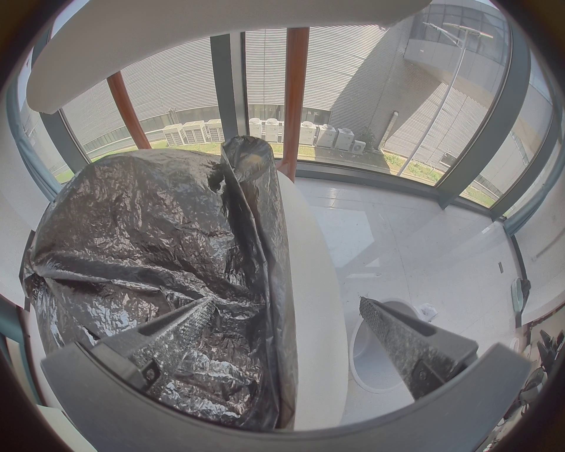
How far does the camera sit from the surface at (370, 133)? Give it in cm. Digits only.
62.6

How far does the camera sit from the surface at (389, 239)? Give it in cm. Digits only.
65.3

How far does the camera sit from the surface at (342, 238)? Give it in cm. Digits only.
64.3

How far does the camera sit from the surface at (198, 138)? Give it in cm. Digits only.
65.4

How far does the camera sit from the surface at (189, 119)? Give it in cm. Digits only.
56.0

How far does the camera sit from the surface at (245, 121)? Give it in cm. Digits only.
59.7

